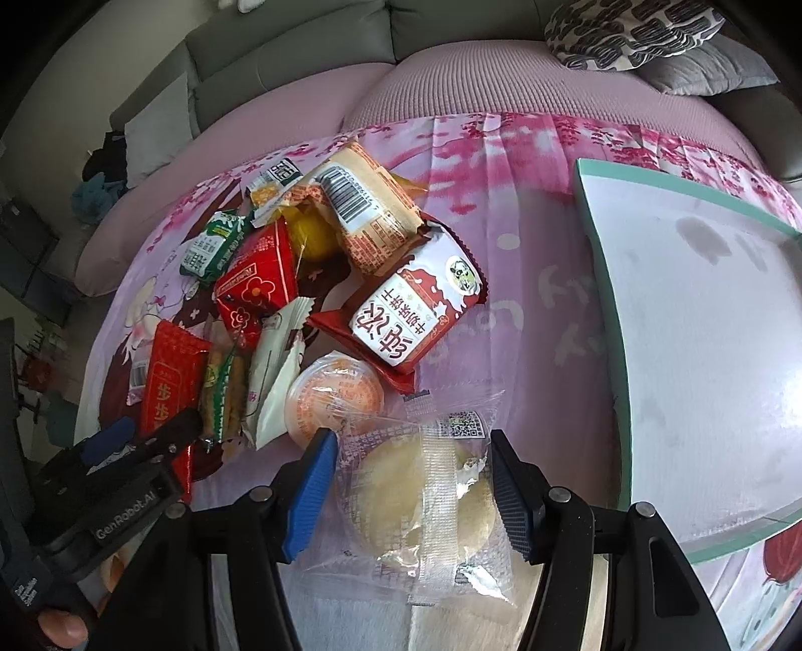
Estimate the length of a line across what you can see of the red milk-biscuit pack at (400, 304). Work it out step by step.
Real span ~ 7.1 cm
Edges: (360, 355), (454, 236)
Span in pixels = sqrt((454 - 360)**2 + (355 - 236)**2) = 152 px
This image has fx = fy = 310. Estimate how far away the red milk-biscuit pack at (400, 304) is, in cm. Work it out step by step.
Depth = focal length * real span / span in pixels = 310 * 7.1 / 152 = 14.5 cm
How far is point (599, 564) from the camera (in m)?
0.094
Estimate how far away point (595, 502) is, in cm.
10.8
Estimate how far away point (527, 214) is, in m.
0.177
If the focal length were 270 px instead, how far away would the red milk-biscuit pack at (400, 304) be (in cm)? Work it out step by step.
Depth = focal length * real span / span in pixels = 270 * 7.1 / 152 = 12.6 cm
